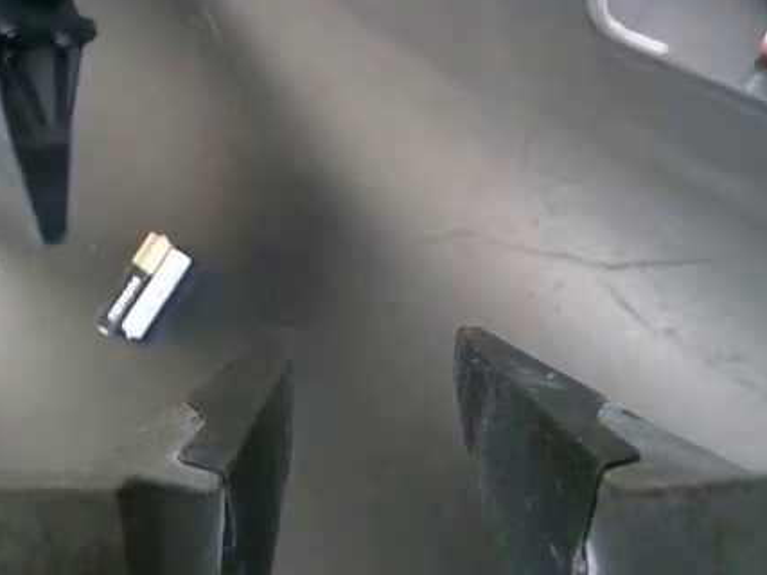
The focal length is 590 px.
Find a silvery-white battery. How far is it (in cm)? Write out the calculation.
Location: (155, 272)
Opposite edges: (113, 335), (172, 247)
Size in the image = sqrt((172 - 113)^2 + (335 - 247)^2) = 106 px
Actual size ≈ 4.7 cm
Distance = focal length * actual size / size in the image = 590 * 4.7 / 106 = 26.2 cm
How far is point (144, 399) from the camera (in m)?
0.252
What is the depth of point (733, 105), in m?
0.201
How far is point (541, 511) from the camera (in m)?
0.071
